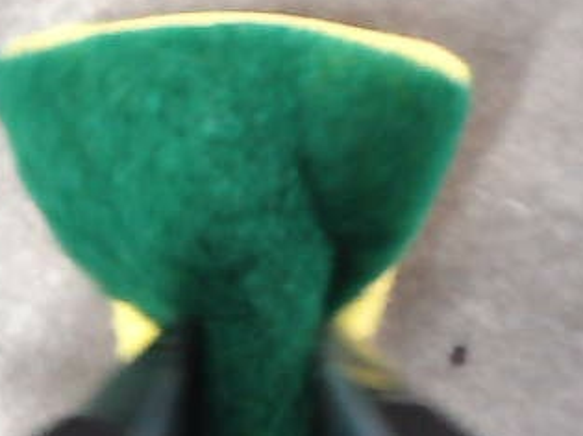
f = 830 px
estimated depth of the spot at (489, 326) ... 140 millimetres
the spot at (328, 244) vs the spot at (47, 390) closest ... The spot at (328, 244)
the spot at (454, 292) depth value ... 140 millimetres
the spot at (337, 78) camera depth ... 125 millimetres
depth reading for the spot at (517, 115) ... 137 millimetres
